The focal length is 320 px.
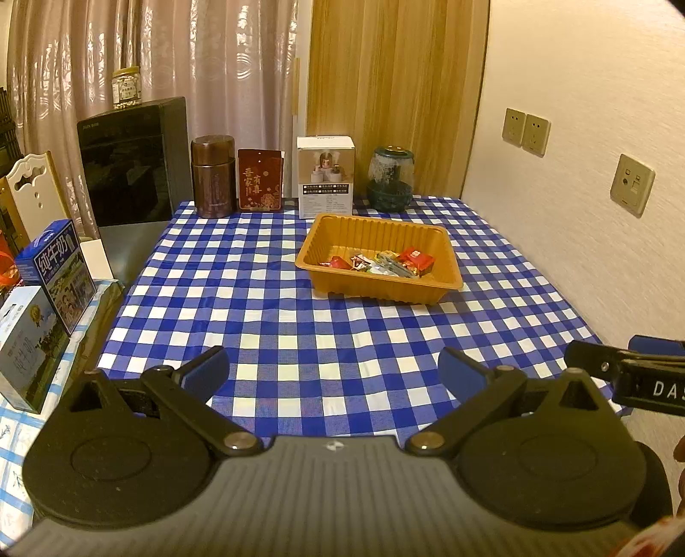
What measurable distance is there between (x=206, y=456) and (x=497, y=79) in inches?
38.90

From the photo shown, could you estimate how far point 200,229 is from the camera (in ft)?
2.31

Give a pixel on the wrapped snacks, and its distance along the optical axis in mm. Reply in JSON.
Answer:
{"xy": [385, 263], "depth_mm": 581}

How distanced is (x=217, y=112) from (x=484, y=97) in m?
1.30

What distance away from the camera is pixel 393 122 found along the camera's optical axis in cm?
81.0

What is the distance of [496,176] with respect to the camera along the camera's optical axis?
2.569 ft

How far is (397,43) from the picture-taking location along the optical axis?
678mm

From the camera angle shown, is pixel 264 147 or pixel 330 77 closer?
pixel 330 77

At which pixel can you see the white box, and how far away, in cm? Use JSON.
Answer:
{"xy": [326, 178], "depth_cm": 73.5}

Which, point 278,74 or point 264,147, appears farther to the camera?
point 264,147

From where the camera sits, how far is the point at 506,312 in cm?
52.6

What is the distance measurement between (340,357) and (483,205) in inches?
26.86

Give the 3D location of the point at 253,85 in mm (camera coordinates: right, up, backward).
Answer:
(-410, 930, -1376)

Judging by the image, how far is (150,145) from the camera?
77.9 cm

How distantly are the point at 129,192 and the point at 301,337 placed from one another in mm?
798

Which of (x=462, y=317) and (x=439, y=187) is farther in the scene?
(x=439, y=187)

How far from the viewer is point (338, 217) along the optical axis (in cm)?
66.2

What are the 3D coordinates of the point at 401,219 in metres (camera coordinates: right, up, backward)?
(0.173, 0.135, -0.815)

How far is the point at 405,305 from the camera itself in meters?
0.54

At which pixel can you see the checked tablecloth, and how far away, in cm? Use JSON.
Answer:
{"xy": [265, 318], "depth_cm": 48.9}
